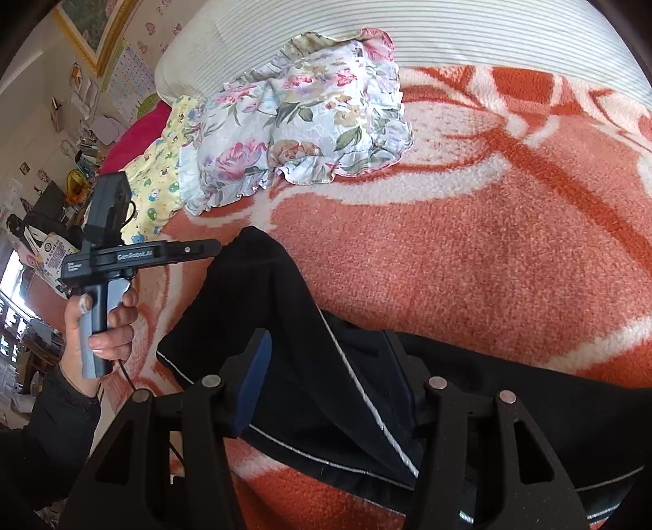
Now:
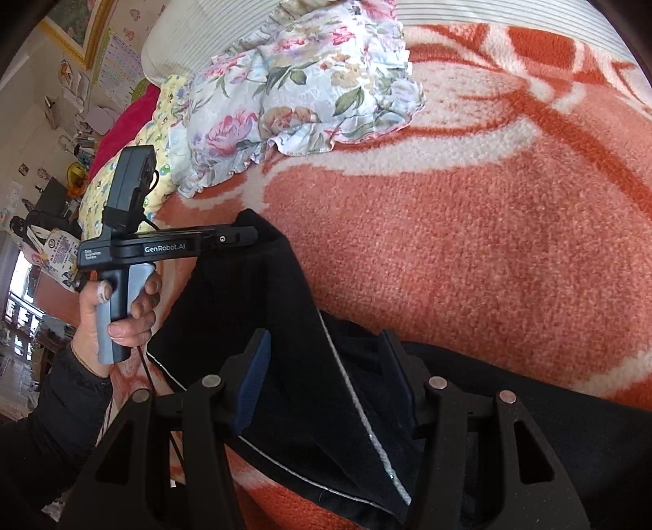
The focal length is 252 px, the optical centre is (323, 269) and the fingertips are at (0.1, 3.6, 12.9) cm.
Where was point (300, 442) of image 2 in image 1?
[304, 422]
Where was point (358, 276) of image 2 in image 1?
[354, 285]
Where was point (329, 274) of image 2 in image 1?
[329, 284]
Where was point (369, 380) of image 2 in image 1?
[368, 362]
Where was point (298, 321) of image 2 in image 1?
[305, 318]
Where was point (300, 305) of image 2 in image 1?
[303, 308]
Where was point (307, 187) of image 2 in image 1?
[310, 213]
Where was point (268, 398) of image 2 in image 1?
[275, 385]
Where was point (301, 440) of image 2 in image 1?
[304, 420]
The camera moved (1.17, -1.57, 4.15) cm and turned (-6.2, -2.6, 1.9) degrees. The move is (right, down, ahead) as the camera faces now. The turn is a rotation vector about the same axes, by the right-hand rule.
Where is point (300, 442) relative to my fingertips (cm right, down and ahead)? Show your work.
Match in image 1: (304, 422)
Lens distortion: too large to triangulate
Depth ≈ 13.6 cm
Right of the camera ≈ -1.4 cm
Down from the camera ≈ 11.4 cm
Offset = (right, down, depth) - fingertips = (-1.4, 11.4, 13.6) - (0.1, 3.6, 12.9) = (-1.5, 7.8, 0.7) cm
Would the fingertips close on that exact spot? no
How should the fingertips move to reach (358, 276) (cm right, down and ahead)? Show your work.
Match in image 1: (354, 285)
Lens distortion: small
With the camera's turn undone = (354, 285) rotated by (6.2, 2.6, -1.9) degrees = (366, 256)
Disparity in y = 256 - 276 = -20 px
Pixels from centre = 256 - 269 = -13 px
Depth = (focal length × move down - pixels from centre × move ahead) / disparity = (252 × (-1.57) - (-13) × 4.15) / (-20) = (-395.64 - (-53.95)) / (-20) = -341.69 / (-20) = 17.1 cm
Right of the camera = (x - centre x) × depth / focal length = (358 - 323) × 17.1 / 252 = 2.4 cm
Down from the camera = (y - centre y) × depth / focal length = (276 - 269) × 17.1 / 252 = 0.5 cm
Offset = (right, down, depth) - fingertips = (2.4, 0.5, 17.1) - (0.1, 3.6, 12.9) = (2.3, -3.1, 4.2) cm
Would the fingertips close on that exact spot? no
